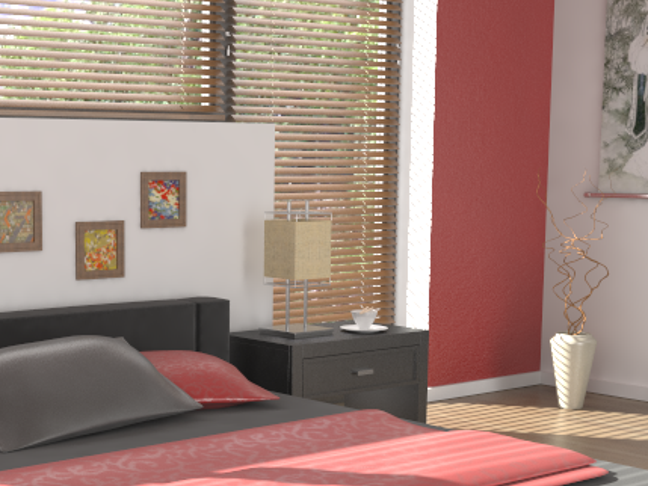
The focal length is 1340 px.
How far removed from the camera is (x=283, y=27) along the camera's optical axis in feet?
18.4

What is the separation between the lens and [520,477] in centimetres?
313

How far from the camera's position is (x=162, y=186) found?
4793 millimetres

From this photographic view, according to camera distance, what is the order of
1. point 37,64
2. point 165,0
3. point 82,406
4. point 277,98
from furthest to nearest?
point 277,98
point 165,0
point 37,64
point 82,406

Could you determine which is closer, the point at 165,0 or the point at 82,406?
the point at 82,406

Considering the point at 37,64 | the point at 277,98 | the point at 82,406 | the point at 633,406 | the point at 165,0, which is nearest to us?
the point at 82,406

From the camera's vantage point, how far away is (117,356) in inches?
150

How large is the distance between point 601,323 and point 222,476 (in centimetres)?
361

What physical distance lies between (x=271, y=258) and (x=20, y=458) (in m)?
1.79

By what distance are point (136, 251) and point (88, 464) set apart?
1683 mm

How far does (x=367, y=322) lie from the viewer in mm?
5075

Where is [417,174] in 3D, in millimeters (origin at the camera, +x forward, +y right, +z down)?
(5987, 404, -297)

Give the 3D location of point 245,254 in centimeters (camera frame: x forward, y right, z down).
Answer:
(509, -30, 4)

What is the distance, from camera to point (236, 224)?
5044mm

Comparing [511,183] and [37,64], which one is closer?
[37,64]

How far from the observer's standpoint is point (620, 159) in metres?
6.17

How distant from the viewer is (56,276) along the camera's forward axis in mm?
4502

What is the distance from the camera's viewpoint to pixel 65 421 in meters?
3.54

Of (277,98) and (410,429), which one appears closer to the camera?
(410,429)

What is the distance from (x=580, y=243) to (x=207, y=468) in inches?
140

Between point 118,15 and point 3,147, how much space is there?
3.02 feet

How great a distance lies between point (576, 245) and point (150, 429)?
3.15m

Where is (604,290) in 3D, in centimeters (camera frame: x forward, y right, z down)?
(627, 127, 22)
